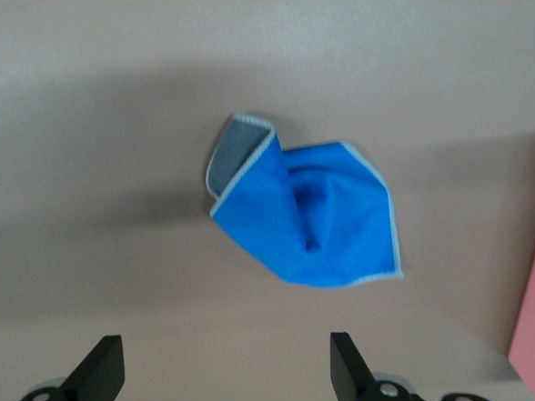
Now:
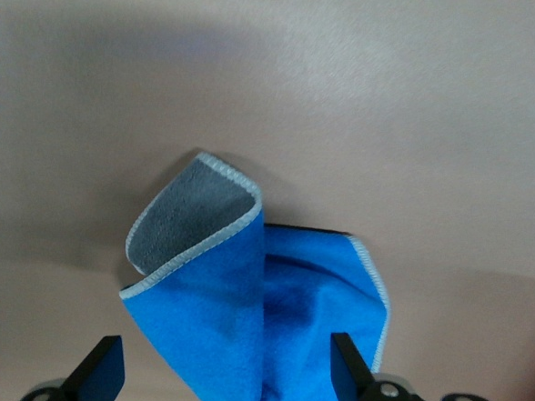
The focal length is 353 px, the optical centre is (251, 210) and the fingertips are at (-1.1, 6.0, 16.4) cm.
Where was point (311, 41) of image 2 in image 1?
[278, 31]
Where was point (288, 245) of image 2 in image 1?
[302, 157]
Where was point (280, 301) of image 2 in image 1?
[305, 192]
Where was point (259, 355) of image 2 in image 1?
[298, 221]
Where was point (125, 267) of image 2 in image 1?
[209, 202]
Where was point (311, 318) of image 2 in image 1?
[326, 195]
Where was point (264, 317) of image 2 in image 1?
[296, 200]
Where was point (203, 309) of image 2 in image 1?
[258, 204]
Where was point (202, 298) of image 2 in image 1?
[256, 196]
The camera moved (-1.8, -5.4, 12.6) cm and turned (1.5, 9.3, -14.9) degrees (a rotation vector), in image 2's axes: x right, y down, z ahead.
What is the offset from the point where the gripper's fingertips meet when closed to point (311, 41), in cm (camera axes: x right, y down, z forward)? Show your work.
Same point in image 1: (278, 31)
Lens distortion: small
Without the rotation = (278, 31) rotated by (-1.5, -9.3, 14.9) degrees = (264, 49)
Disparity in x = 264 − 311 = -47 px
Pixels from centre = 264 − 251 = 13 px
Depth = (focal length × move right − pixels from centre × move ahead) / disparity = (353 × (-1.8) − 13 × 12.6) / (-47) = (-635.4 − 163.8) / (-47) = -799.2 / (-47) = 17.0 cm
Right of the camera = (x − centre x) × depth / focal length = (311 − 251) × 17.0 / 353 = 2.9 cm
Down from the camera = (y − centre y) × depth / focal length = (41 − 210) × 17.0 / 353 = -8.1 cm
Offset = (right, down, depth) − fingertips = (2.9, -8.1, 17.0) − (-1.1, 6.0, 16.4) = (4.0, -14.1, 0.6) cm
Between the fingers? no
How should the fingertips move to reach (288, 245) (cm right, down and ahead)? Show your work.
Same point in image 1: (302, 157)
Lens distortion: small
Without the rotation = (302, 157) rotated by (-1.5, -9.3, 14.9) degrees = (255, 174)
Disparity in y = 174 − 245 = -71 px
Pixels from centre = 174 − 210 = -36 px
Depth = (focal length × move down − pixels from centre × move ahead) / disparity = (353 × (-5.4) − (-36) × 12.6) / (-71) = (-1906.2 − (-453.6)) / (-71) = -1452.6 / (-71) = 20.5 cm
Right of the camera = (x − centre x) × depth / focal length = (288 − 251) × 20.5 / 353 = 2.1 cm
Down from the camera = (y − centre y) × depth / focal length = (245 − 210) × 20.5 / 353 = 2.0 cm
Offset = (right, down, depth) − fingertips = (2.1, 2.0, 20.5) − (-1.1, 6.0, 16.4) = (3.2, -4.0, 4.1) cm
Between the fingers? no
